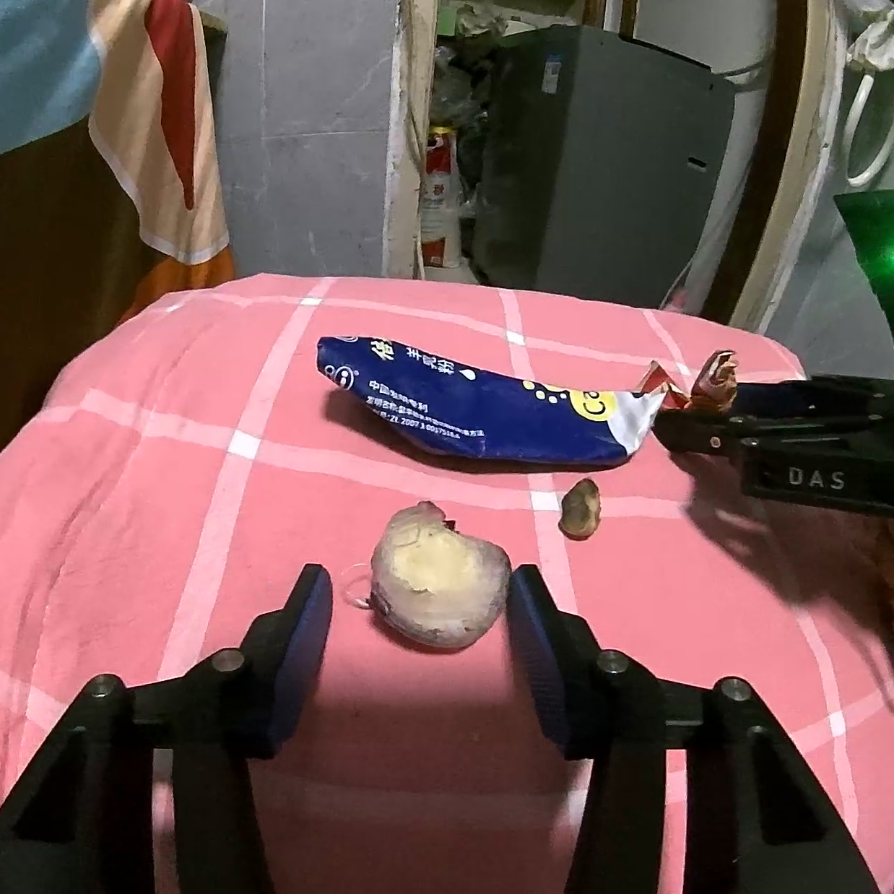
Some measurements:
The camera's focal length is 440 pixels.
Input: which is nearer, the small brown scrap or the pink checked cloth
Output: the pink checked cloth
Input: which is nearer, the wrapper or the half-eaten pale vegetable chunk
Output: the half-eaten pale vegetable chunk
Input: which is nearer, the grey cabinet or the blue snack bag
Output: the blue snack bag
